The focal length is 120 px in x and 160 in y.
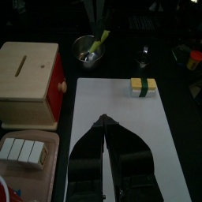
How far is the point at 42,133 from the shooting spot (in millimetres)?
317

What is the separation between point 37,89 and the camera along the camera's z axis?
0.893 ft

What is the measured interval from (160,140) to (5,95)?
36.7 centimetres

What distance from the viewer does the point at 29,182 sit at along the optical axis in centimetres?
26.1

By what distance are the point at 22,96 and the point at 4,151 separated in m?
0.099

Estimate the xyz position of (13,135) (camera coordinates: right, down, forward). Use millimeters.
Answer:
(-223, 64, 311)

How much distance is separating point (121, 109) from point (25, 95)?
0.236 metres

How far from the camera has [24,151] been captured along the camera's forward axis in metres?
0.267

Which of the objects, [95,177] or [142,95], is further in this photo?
[142,95]

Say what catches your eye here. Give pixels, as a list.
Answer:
- metal bowl (89,48)
- green band (143,84)

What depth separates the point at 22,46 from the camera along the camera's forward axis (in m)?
0.346

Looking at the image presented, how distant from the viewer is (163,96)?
0.388 meters

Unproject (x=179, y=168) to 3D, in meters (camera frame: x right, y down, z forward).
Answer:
(0.184, 0.117, 0.288)

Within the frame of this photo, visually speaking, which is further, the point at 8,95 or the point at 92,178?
the point at 8,95

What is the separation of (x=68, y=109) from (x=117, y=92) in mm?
151

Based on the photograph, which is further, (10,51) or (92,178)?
(10,51)

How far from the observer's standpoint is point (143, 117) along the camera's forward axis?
0.339m

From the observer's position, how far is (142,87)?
36.4 centimetres
